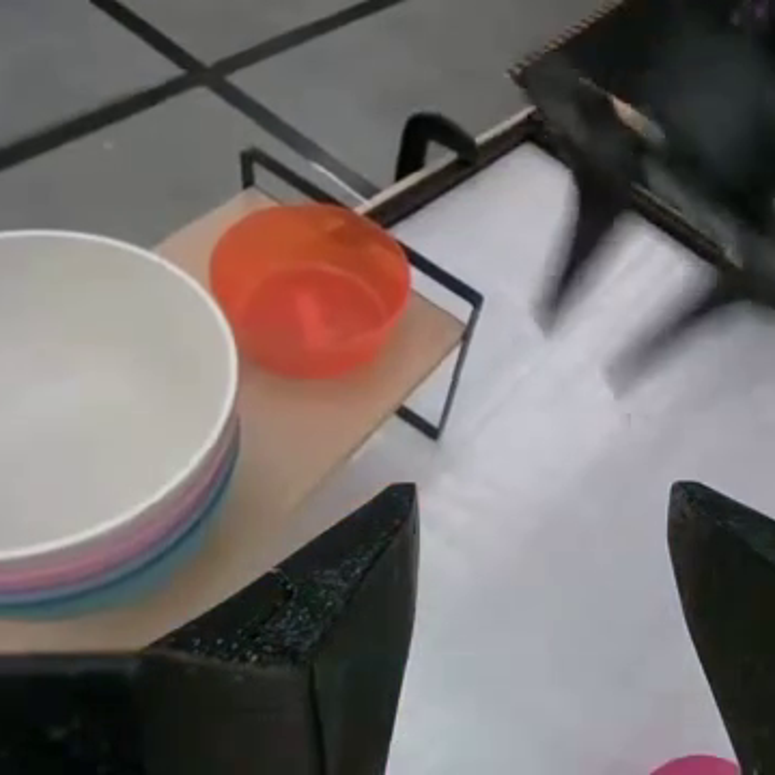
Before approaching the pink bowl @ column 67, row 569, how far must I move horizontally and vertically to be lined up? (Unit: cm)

The lateral and vertical move bringing the gripper in line with the pink bowl @ column 67, row 569 is 15.5 cm to the left and 8.4 cm down.

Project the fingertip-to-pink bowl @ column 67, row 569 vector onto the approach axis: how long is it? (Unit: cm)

Moving straight along its axis, the tool tip reaches the level of the pink bowl @ column 67, row 569 after 10.8 cm.

